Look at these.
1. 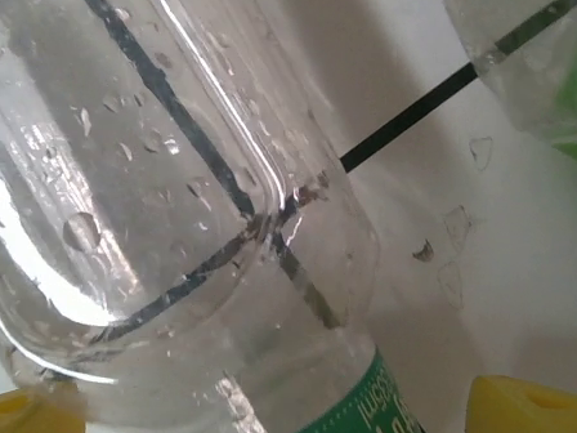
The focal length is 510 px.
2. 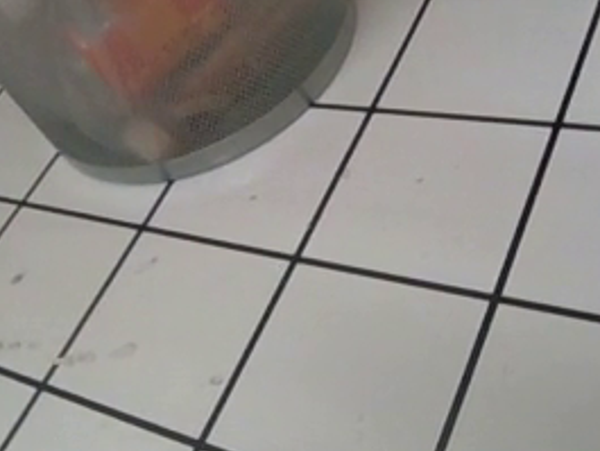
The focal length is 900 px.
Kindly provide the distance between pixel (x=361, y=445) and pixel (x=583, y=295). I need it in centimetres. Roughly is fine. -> 11
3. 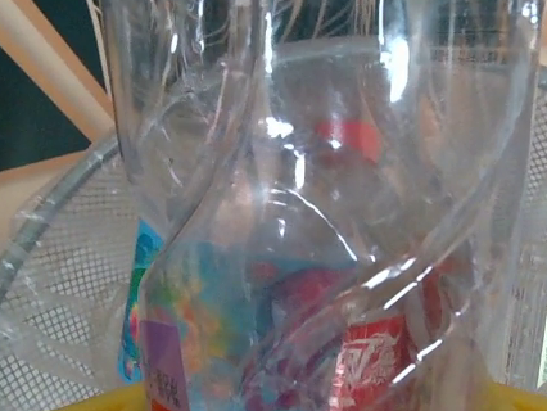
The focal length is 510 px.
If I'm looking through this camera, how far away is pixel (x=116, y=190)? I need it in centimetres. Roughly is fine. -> 22
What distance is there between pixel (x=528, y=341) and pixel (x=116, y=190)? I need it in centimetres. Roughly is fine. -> 17
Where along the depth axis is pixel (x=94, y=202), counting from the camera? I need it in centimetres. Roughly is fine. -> 21
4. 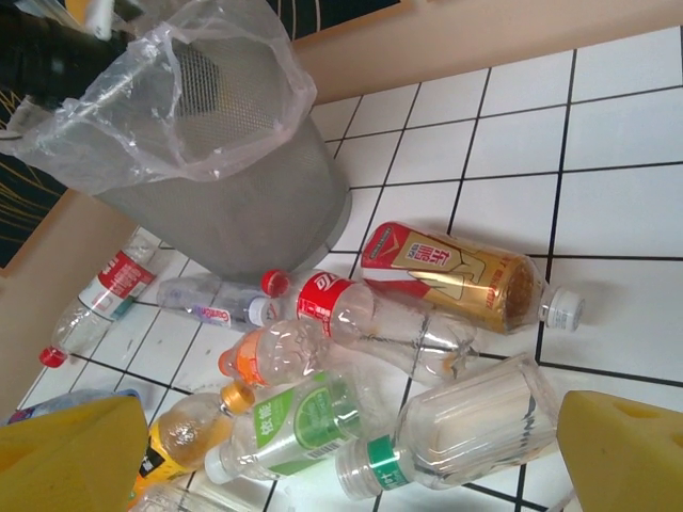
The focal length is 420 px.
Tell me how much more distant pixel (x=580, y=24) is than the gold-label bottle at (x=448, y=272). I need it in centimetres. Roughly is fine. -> 15
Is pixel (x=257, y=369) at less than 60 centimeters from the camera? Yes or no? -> Yes.
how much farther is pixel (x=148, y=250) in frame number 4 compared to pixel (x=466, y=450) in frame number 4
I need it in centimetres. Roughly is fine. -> 37
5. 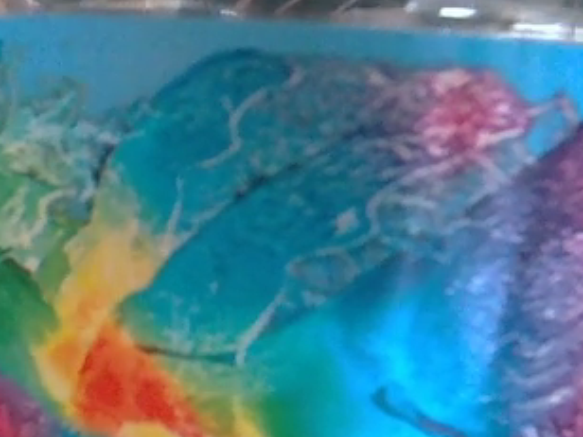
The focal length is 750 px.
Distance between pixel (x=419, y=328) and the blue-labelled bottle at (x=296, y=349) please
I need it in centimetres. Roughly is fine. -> 1
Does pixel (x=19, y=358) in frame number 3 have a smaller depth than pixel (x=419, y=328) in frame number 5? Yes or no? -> No.
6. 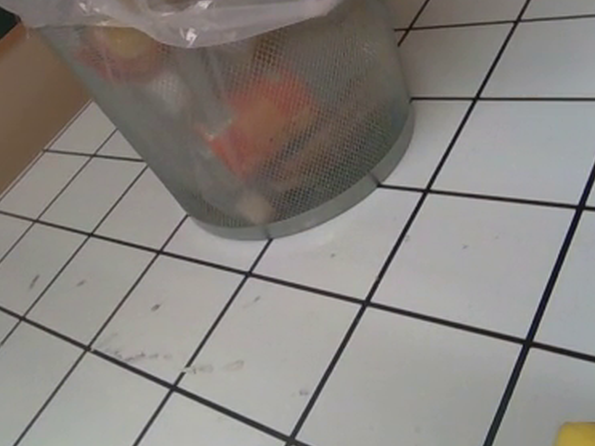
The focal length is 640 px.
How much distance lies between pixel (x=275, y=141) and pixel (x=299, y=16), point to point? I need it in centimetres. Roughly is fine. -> 10
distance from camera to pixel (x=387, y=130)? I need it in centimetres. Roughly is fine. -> 48
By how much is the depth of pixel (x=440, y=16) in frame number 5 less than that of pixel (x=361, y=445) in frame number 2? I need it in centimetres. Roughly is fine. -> 31
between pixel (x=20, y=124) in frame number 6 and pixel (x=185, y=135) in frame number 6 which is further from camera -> pixel (x=20, y=124) in frame number 6
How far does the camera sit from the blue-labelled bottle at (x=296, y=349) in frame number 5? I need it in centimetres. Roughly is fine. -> 6
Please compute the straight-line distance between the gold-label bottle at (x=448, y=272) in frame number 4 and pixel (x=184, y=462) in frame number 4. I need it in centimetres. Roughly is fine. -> 29
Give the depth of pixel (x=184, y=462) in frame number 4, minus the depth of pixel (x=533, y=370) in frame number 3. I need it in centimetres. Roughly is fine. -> 22
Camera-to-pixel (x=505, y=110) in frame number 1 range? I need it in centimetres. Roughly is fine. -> 11
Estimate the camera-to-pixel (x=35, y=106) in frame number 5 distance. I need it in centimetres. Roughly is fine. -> 6
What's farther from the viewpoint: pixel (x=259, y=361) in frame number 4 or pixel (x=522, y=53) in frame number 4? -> pixel (x=522, y=53) in frame number 4
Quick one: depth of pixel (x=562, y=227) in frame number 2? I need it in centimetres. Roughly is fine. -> 40
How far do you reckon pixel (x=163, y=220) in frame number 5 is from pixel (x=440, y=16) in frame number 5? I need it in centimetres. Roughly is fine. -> 3
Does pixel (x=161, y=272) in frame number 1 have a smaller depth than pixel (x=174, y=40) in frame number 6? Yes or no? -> Yes.
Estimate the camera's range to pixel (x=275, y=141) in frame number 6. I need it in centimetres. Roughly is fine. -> 43
